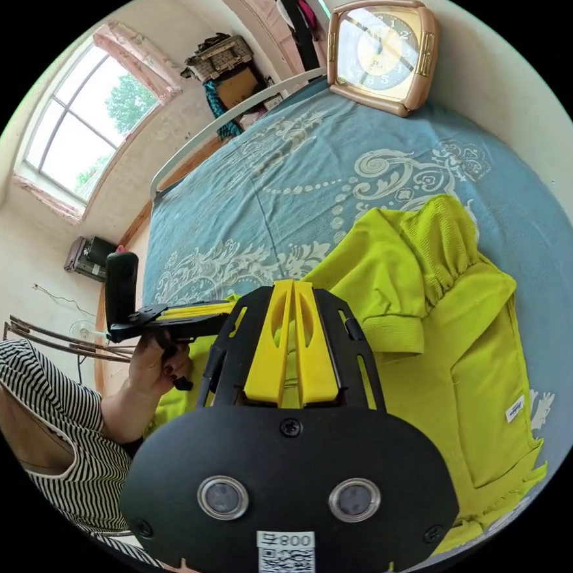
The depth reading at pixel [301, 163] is 36 cm.
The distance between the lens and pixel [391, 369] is 17 cm.
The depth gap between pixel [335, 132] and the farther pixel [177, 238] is 14 cm.
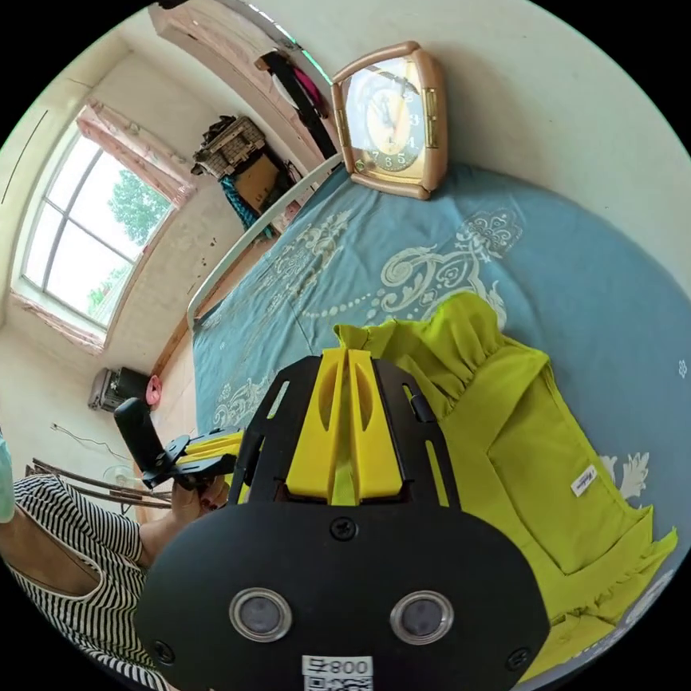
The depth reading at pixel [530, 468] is 18 cm.
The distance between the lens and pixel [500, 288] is 30 cm.
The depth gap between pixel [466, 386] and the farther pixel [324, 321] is 22 cm.
